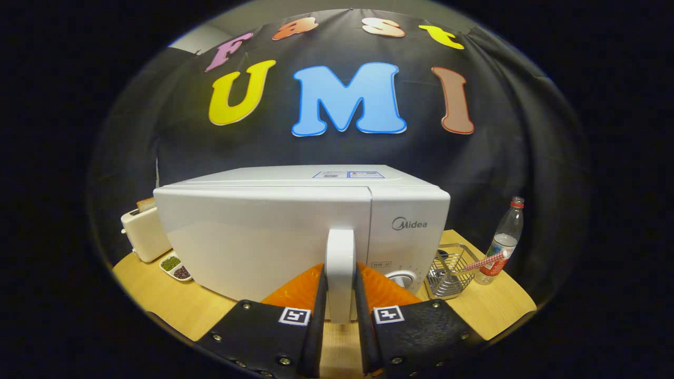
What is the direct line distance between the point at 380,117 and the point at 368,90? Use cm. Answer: 10.9cm
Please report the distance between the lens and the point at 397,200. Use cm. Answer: 12.5cm
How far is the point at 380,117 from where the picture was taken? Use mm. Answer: 441mm
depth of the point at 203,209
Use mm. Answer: 135mm
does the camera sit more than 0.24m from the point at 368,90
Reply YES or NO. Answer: YES
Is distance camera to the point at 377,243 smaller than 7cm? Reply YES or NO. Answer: NO
